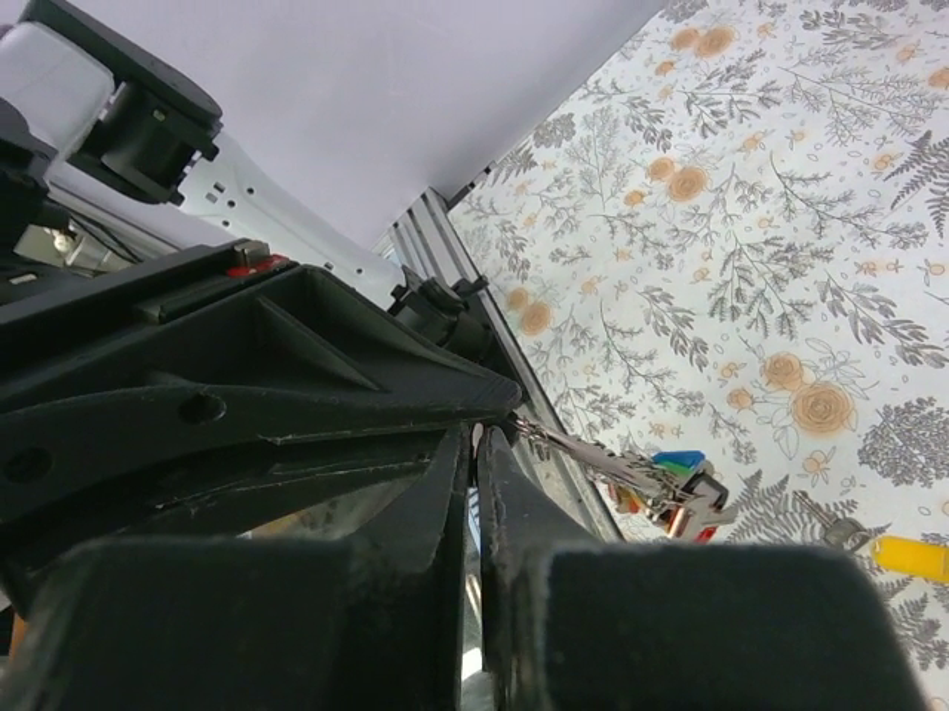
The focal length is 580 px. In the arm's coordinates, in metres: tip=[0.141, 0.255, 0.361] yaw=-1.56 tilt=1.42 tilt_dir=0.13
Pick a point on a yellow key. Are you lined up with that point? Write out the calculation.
Yellow key: at (908, 556)
Where the gripper would land, going straight down: (795, 587)
Gap right in the image ~ 0.069 m
Gap up in the image ~ 0.012 m
Image right, in the arm's axes = (cos(yaw), sin(yaw)) = (cos(-1.56), sin(-1.56)) = (0.011, -1.000)
Image up, in the arm's axes = (-sin(yaw), cos(yaw)) = (1.000, 0.011)
Move = gap right * image right + gap up * image up = 0.069 * (0.011, -1.000) + 0.012 * (1.000, 0.011) = (0.013, -0.069) m
Target = tip + move = (0.141, 0.255) + (0.013, -0.069) = (0.154, 0.186) m
Distance to move = sqrt(0.013**2 + (-0.069)**2) = 0.070 m
Lined up (within 0.02 m)? 0.070 >= 0.02, so no
